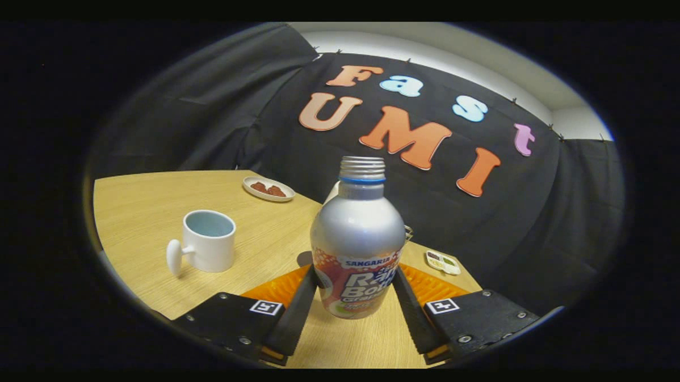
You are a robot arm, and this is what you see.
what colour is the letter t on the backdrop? pink
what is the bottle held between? the two gripper fingers
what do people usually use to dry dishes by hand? a tea towel
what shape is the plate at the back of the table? oval or round
From where this photo was taken, how far away is the small white dish at (268, 189)? Use m. Roughly is fine. Number only. 0.74
